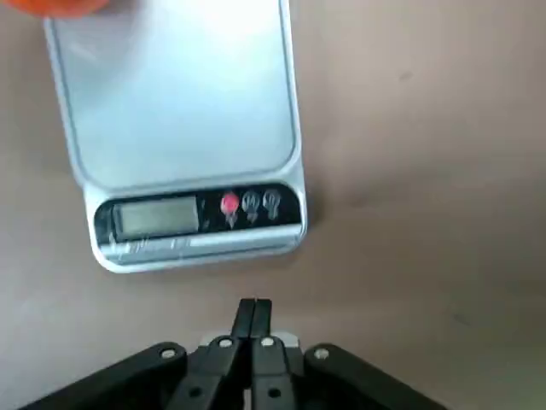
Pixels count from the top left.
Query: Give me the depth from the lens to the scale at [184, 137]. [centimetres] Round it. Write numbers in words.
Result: twenty-one centimetres
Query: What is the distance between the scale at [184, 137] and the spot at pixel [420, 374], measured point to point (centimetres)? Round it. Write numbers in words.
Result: twenty-seven centimetres
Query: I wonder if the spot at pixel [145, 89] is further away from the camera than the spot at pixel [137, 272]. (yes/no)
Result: no
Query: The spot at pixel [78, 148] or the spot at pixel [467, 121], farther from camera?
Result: the spot at pixel [467, 121]
